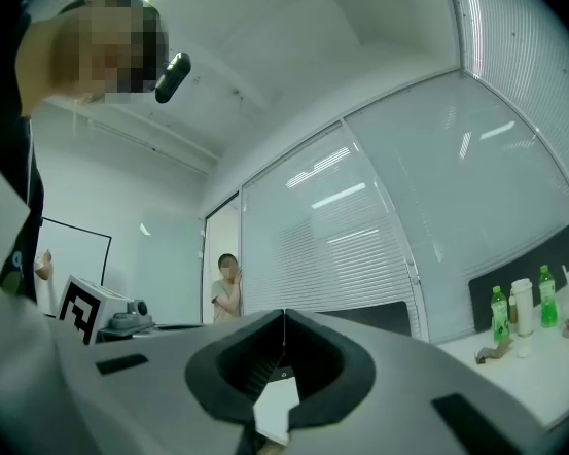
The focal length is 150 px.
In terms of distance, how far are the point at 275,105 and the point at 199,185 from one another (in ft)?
5.79

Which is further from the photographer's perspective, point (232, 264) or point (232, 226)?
point (232, 226)

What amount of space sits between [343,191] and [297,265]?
1.869ft

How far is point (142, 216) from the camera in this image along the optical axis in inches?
63.97

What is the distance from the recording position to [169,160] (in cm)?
216.7

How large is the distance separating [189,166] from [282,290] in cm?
266.1

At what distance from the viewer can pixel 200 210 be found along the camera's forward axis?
7.542ft

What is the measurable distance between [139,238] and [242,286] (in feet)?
4.98

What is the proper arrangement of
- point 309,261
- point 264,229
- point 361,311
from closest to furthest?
point 361,311
point 309,261
point 264,229

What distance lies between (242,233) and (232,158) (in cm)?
134.4

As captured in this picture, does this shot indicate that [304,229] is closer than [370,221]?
No

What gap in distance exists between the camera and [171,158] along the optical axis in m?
2.19

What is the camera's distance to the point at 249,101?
1.92 meters

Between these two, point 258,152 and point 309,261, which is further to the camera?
point 258,152

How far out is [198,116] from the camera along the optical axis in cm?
192.0

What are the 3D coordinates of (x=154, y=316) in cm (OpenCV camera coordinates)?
(-152.0, 102.4, 132.7)

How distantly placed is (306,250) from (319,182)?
1.662ft

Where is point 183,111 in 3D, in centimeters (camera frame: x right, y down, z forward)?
(-149.1, -174.8, 177.6)

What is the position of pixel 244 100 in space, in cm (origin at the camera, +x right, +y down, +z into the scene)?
(-57.8, -186.6, 188.8)

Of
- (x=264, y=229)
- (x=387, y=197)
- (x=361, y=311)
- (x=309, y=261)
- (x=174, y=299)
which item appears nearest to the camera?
(x=361, y=311)

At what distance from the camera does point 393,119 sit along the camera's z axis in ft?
2.76

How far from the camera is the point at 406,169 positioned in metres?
0.73

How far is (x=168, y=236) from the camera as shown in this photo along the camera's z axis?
5.925 feet
